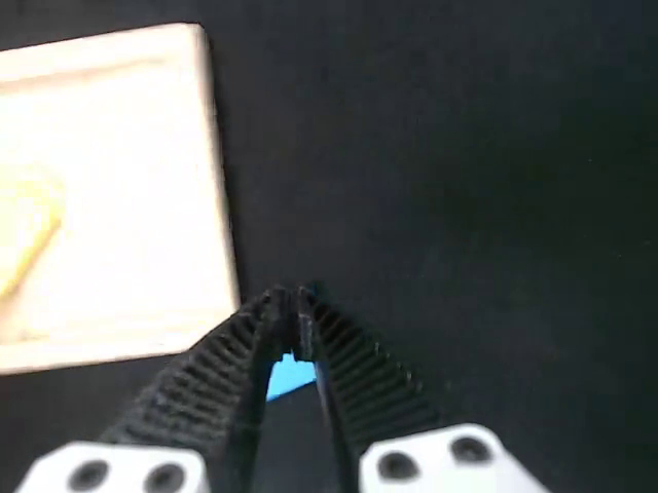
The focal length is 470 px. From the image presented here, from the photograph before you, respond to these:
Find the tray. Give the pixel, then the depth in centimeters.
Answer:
(114, 196), 18.5 centimeters

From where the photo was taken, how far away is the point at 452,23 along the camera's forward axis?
172 mm

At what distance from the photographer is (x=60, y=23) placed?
17.7cm

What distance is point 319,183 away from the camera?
182mm

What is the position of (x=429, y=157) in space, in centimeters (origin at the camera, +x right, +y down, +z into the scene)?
(4.1, -3.1, 17.9)

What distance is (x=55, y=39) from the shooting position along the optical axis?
17.8 cm

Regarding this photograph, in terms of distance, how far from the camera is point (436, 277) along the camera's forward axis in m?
0.19

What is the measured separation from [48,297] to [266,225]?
0.309 ft

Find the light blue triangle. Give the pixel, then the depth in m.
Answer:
[290, 375], 0.186 m

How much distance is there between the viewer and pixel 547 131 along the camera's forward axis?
0.579 feet

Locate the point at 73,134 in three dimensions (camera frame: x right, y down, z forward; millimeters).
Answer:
(-97, -41, 182)

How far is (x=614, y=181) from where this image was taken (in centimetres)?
17.8

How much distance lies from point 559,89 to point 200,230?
0.480ft

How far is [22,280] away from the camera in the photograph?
19.1 centimetres

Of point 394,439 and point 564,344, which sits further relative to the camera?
point 564,344

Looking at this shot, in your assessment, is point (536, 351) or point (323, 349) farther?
point (536, 351)

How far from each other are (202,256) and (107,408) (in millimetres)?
80

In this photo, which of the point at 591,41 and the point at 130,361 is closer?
the point at 591,41
